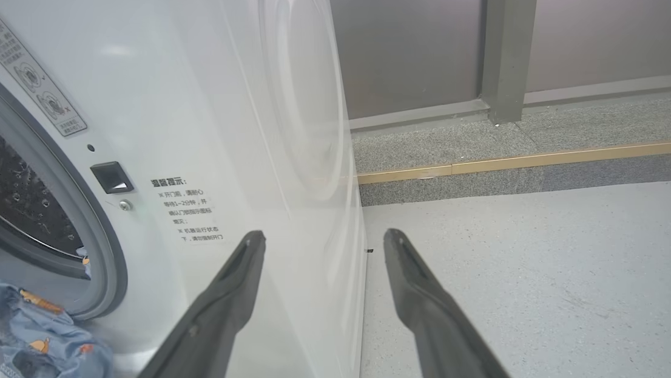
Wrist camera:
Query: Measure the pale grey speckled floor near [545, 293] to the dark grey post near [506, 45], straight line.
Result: 26 inches
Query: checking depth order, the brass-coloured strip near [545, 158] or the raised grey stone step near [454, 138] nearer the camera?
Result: the brass-coloured strip
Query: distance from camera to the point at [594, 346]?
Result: 19 inches
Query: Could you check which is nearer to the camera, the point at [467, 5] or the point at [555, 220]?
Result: the point at [555, 220]
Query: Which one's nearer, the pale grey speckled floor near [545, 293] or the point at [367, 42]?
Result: the pale grey speckled floor near [545, 293]
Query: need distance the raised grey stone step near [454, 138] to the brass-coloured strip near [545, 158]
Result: 10 inches
